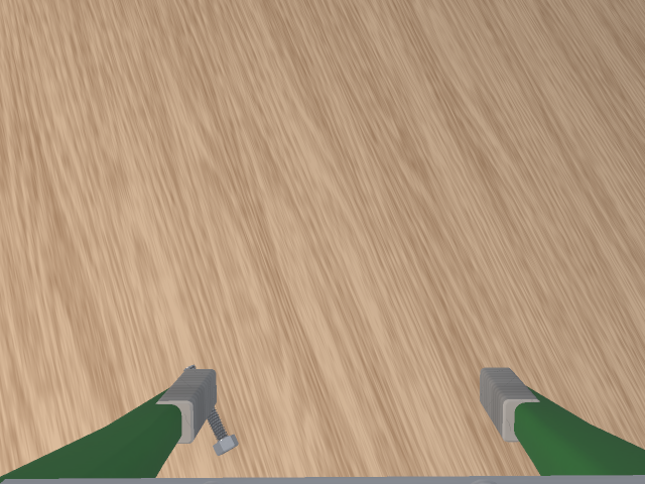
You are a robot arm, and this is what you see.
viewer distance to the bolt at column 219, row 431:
0.227m
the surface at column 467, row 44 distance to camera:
0.365m
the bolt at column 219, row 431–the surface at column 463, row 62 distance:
0.255m
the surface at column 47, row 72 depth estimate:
0.282m
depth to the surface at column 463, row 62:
0.357m
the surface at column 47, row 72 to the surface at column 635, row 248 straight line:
0.318m
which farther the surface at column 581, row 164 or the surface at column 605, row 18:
the surface at column 605, row 18
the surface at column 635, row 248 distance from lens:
0.328m
